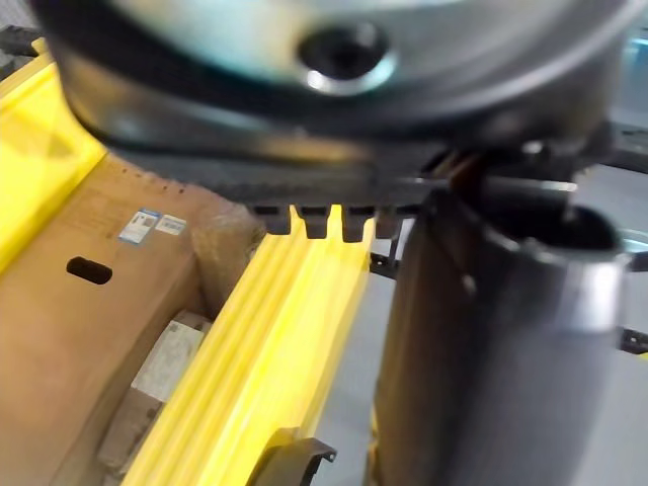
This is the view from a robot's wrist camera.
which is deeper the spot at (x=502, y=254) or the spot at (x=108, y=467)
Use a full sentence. Comparing how far the spot at (x=502, y=254) and the spot at (x=108, y=467) are from the camera, the farther is the spot at (x=108, y=467).
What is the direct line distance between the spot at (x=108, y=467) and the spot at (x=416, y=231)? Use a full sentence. The distance separating the spot at (x=108, y=467) and the spot at (x=416, y=231) is roughly 19.9in.
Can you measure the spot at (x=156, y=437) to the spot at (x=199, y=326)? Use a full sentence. A straight line from the spot at (x=156, y=437) to the spot at (x=199, y=326) would be 10.4in long.
